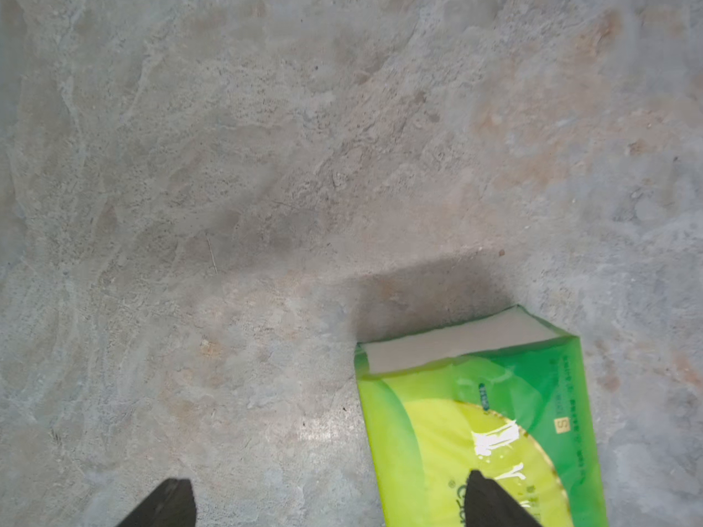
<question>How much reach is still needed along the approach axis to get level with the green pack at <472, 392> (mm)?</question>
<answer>54 millimetres.</answer>
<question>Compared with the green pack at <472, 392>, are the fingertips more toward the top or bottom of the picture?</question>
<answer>Bottom.</answer>
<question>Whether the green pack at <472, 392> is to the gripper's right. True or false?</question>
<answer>true</answer>
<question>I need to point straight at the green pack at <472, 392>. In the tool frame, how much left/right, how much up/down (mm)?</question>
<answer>58 millimetres to the right, 20 millimetres down.</answer>
